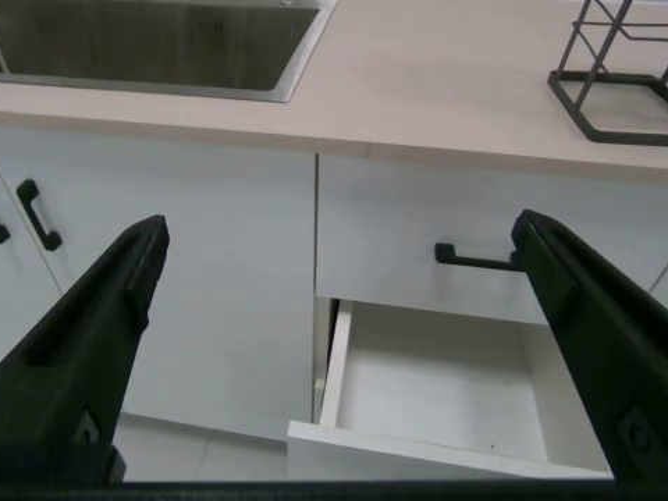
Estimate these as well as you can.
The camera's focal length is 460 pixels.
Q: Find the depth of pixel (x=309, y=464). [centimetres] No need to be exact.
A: 47 centimetres.
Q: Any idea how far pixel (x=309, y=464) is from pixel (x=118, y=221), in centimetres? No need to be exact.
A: 35 centimetres.
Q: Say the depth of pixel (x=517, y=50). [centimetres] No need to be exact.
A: 63 centimetres.
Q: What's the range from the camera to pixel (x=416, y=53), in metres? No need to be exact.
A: 0.62 metres.
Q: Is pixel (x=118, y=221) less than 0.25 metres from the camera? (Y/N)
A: N.
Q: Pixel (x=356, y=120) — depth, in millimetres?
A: 447 millimetres.
